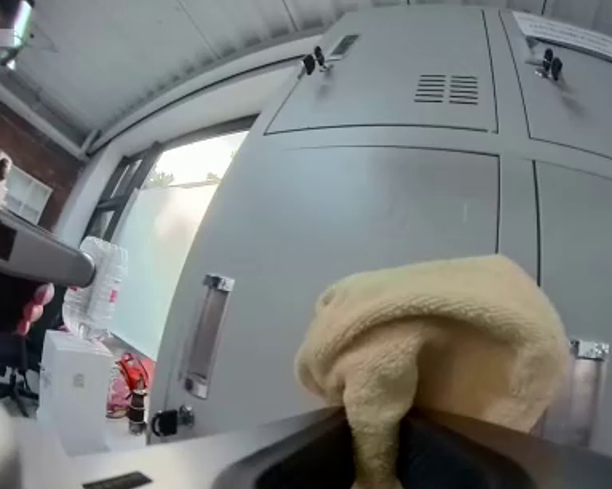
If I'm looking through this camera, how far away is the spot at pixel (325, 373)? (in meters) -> about 0.089 m
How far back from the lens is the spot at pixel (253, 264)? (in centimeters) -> about 21.5 cm
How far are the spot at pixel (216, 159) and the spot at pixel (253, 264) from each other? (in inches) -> about 74.8 in
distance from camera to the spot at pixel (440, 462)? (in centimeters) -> about 4.8 cm
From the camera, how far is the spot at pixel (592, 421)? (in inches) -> about 2.0 in
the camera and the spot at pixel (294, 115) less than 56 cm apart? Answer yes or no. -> yes
